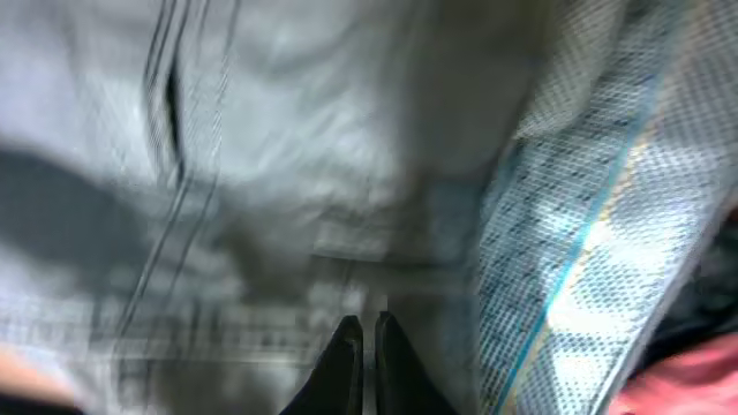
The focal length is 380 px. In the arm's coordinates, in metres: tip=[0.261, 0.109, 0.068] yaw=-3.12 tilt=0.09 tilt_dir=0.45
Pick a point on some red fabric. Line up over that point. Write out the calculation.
Red fabric: at (687, 385)
Where the gripper would land: (381, 205)
Gap right in the image ≈ 0.138 m
Gap up in the image ≈ -0.069 m
Image right, in the arm's axes = (cos(yaw), sin(yaw)) = (cos(-3.12), sin(-3.12)) = (-1.000, -0.022)
Image up, in the arm's axes = (-sin(yaw), cos(yaw)) = (0.022, -1.000)
Move = gap right · image right + gap up · image up = 0.138 · (-1.000, -0.022) + (-0.069) · (0.022, -1.000) = (-0.140, 0.066) m
Goal = tip + move = (0.261, 0.109) + (-0.140, 0.066) = (0.121, 0.175) m
Distance to move = √((-0.140)² + 0.066²) = 0.155 m
Lined up to begin with (within 0.02 m)? 0.155 ≥ 0.02, so no
